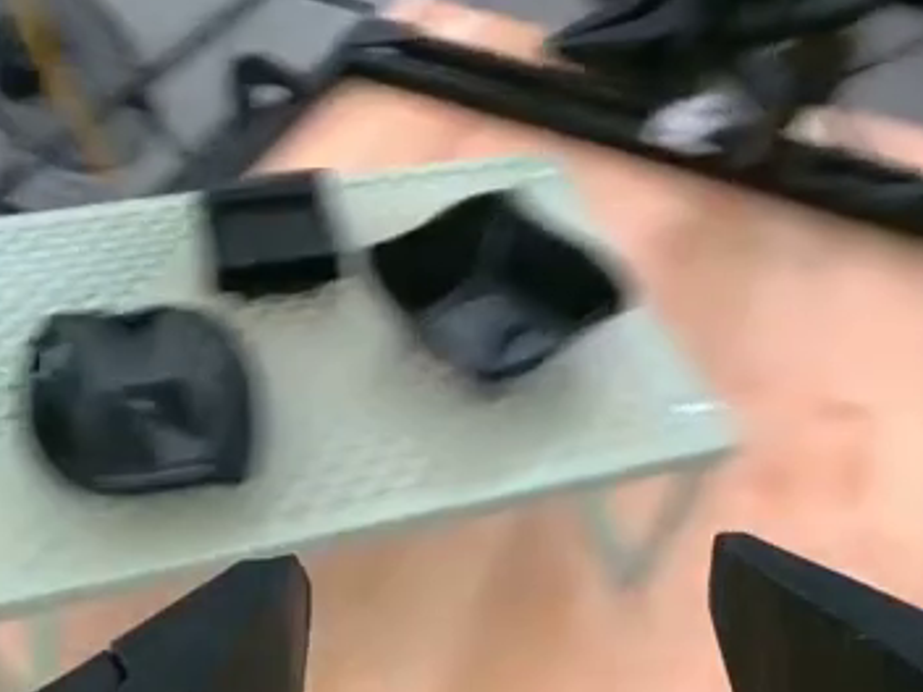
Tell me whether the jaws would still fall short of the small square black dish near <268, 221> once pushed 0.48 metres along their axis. nope
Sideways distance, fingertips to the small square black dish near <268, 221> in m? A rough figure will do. 0.08 metres left
